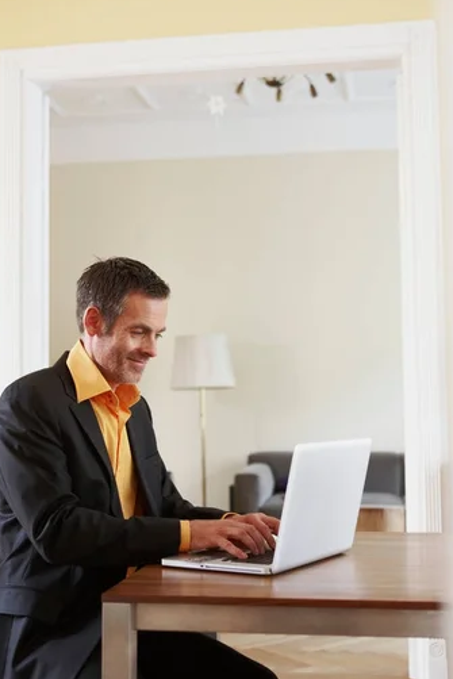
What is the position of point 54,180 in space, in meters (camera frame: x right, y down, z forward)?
(-1.40, -1.30, 8.04)

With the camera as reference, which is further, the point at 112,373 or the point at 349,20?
the point at 349,20

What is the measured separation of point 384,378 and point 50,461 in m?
5.74

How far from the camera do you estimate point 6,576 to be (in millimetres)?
1969

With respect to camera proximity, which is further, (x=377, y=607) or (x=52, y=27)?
(x=52, y=27)

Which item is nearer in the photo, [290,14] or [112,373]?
[112,373]

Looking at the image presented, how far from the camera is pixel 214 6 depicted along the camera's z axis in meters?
4.08

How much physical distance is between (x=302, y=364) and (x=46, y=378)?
558 centimetres

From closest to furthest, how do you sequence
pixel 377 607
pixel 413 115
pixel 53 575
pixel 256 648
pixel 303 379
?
1. pixel 377 607
2. pixel 53 575
3. pixel 413 115
4. pixel 256 648
5. pixel 303 379

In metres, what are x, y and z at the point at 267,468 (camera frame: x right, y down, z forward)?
(0.29, 0.93, 7.08)

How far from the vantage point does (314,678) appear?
412 cm

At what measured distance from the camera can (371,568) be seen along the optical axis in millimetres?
1879

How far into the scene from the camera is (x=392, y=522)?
6289mm

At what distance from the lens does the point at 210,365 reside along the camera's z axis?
6.96 meters

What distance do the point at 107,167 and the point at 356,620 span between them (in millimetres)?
6755

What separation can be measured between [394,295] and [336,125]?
1393mm

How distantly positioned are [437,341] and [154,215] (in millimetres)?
4415

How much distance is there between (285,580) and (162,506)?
2.29ft

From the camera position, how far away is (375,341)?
752 centimetres

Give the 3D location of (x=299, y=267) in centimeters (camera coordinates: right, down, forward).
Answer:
(57, -56, 764)

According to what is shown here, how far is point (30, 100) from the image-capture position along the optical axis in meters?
4.16

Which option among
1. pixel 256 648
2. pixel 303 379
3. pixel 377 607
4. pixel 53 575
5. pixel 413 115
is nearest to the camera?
pixel 377 607

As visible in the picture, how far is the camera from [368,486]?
7.07 meters
